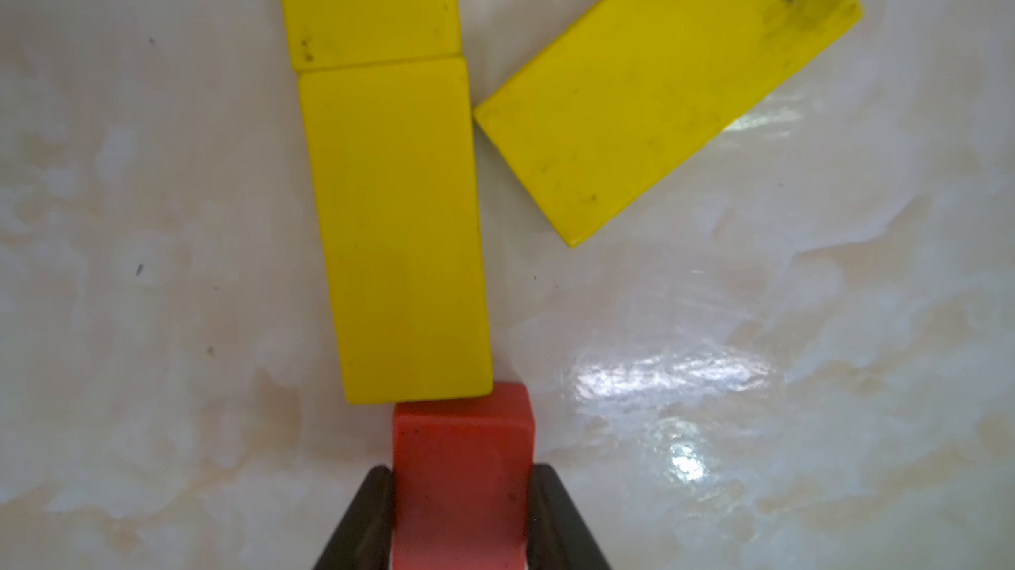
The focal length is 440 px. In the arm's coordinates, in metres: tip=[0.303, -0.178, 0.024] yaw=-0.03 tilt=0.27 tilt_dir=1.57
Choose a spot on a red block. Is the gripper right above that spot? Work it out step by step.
Red block: at (460, 505)
Going straight down, the gripper lands at: (463, 486)
Gap right in the image ≈ -0.001 m
Gap up in the image ≈ 0.000 m
Image right, in the arm's axes = (cos(yaw), sin(yaw)) = (cos(-0.03), sin(-0.03)) = (1.000, -0.030)
Image up, in the arm's axes = (-sin(yaw), cos(yaw)) = (0.030, 1.000)
Move = gap right · image right + gap up · image up = -0.001 · (1.000, -0.030) + 0.000 · (0.030, 1.000) = (-0.001, 0.000) m
New position = tip + move = (0.303, -0.178) + (-0.001, 0.000) = (0.302, -0.178) m
Length of the move = √((-0.001)² + 0.000²) = 0.001 m
Lined up (within 0.02 m)? 0.001 < 0.02, so yes
